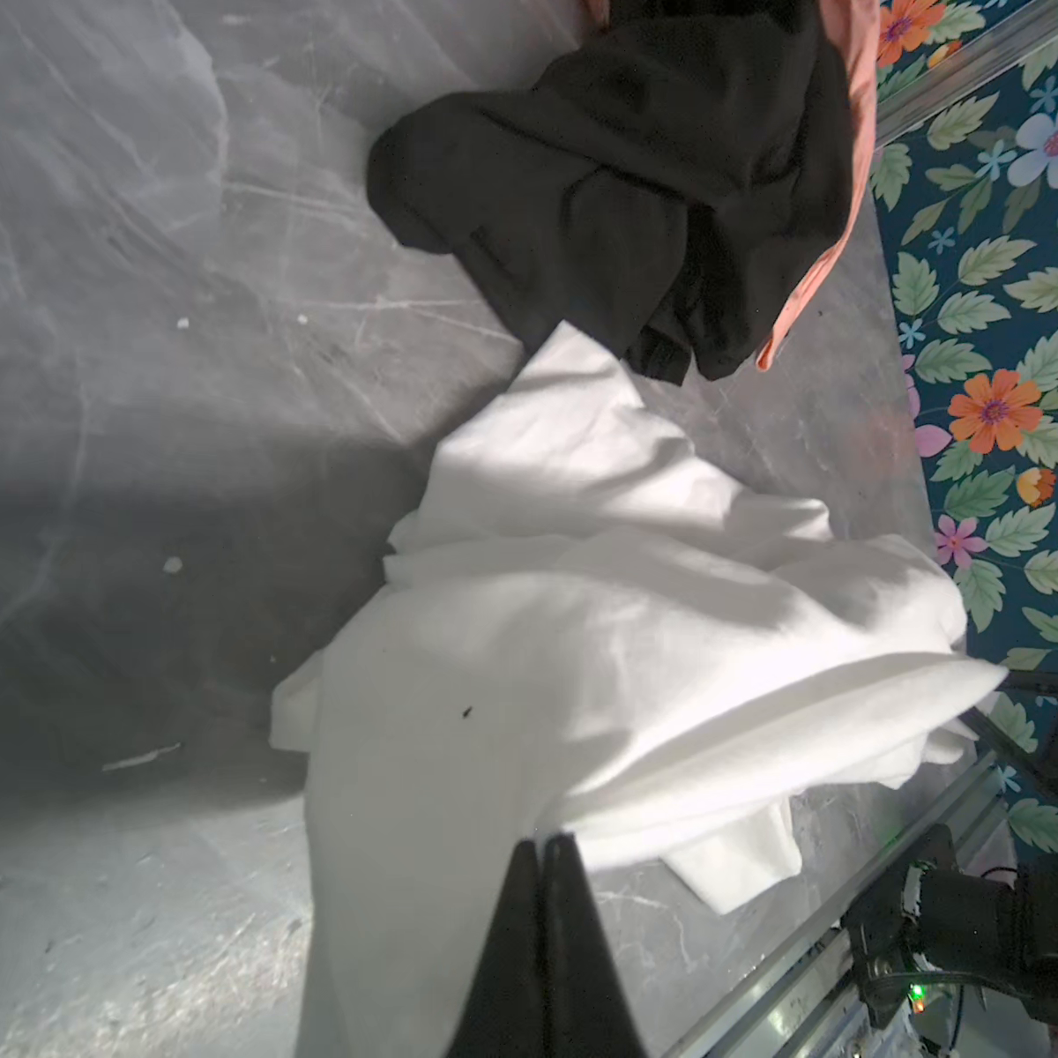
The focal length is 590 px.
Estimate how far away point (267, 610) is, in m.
0.193
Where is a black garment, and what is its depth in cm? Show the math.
Pixel: (633, 200)
Endpoints: (481, 291), (845, 94)
Size in pixels = √((845 − 481)² + (291 − 94)²) = 414 px
Physical size ≈ 18.3 cm
Distance from the camera = focal length × physical size / size in pixels = 590 × 18.3 / 414 = 26.1 cm
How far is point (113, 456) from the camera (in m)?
0.173
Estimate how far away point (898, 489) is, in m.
0.612
